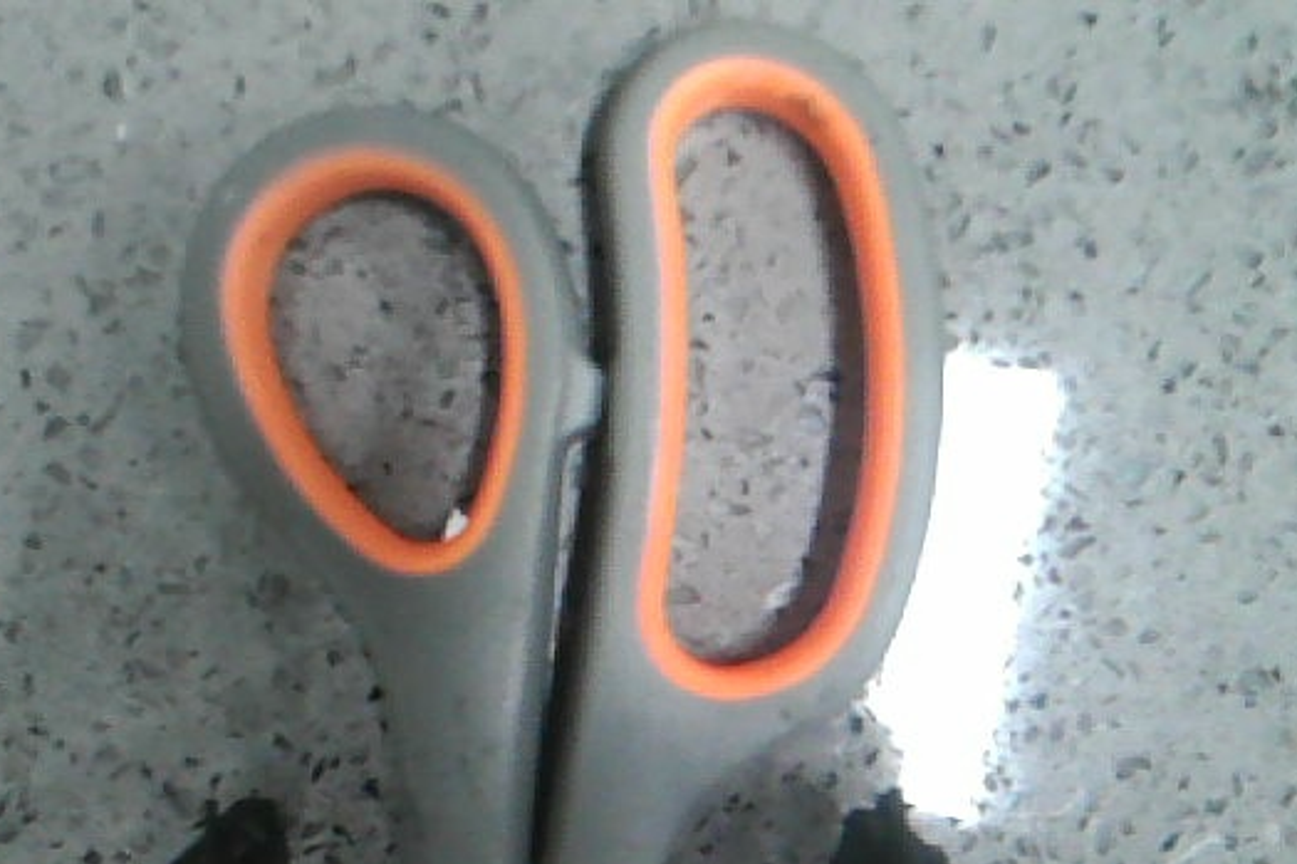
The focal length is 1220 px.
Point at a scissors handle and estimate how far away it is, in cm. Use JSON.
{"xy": [657, 719], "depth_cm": 12.4}
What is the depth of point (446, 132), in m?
0.126
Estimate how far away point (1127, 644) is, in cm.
13.3
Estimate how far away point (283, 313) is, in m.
0.136
